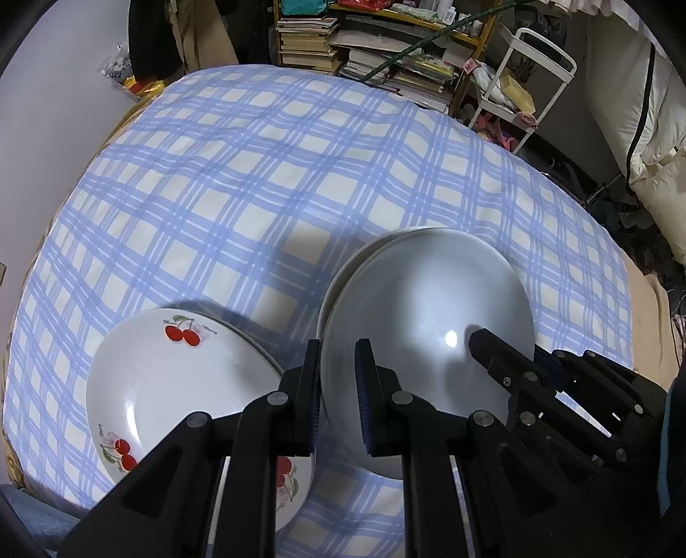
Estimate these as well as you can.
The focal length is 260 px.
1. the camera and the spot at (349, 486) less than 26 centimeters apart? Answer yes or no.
yes
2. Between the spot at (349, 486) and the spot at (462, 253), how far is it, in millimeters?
roughly 184 millimeters
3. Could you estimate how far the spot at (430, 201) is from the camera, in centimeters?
roughly 23.6 centimeters
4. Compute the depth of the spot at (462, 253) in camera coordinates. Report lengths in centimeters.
roughly 12.2 centimeters
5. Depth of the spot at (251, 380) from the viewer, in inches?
roughly 6.1 inches
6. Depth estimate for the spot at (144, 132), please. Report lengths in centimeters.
roughly 24.8 centimeters
